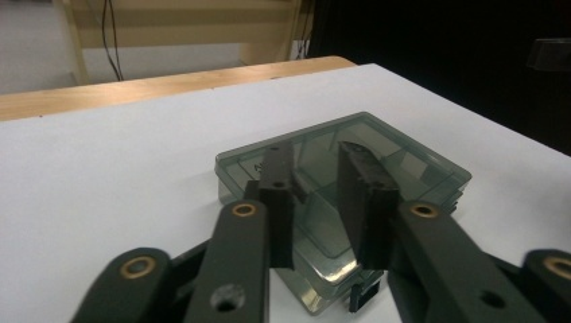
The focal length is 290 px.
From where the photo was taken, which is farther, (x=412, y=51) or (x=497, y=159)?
(x=412, y=51)

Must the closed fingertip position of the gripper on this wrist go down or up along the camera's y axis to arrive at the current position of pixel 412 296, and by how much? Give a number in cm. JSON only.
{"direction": "down", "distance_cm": 2.8}

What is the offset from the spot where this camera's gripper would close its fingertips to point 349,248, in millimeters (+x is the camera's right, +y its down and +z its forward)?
(31, 53, 75)

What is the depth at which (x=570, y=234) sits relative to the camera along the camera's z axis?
0.30m

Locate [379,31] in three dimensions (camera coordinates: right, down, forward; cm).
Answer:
(40.2, -55.7, 124.6)

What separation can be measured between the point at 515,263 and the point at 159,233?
30.6 centimetres

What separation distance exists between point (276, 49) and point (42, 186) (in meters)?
1.86

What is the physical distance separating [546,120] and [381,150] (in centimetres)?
86.6

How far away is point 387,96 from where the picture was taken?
0.51 m

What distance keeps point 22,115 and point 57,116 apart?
0.06 metres

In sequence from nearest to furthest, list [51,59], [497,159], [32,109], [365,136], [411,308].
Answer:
[411,308]
[365,136]
[32,109]
[497,159]
[51,59]

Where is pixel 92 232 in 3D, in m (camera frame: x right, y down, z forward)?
(-0.142, 0.052, 0.213)

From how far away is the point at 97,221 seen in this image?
8.71 inches

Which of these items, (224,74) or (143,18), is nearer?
(224,74)

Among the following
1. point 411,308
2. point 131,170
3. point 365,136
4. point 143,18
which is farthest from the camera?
point 143,18

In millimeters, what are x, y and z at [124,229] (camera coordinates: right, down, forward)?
(-121, 51, 220)

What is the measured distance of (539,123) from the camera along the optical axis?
85.8 cm

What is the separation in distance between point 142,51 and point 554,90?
2.32 meters

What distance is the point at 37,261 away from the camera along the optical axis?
0.622 feet

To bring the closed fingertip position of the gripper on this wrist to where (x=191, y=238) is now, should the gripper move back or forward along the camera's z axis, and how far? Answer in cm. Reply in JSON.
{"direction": "forward", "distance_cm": 11.2}

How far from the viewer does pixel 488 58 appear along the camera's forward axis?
3.075 feet

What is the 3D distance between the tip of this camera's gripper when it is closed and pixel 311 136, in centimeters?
18.4

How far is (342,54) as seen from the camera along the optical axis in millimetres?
1444

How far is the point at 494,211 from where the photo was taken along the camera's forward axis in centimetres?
31.4

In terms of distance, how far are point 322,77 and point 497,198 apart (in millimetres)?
330

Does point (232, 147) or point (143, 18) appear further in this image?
point (143, 18)

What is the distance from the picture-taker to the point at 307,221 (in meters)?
0.20
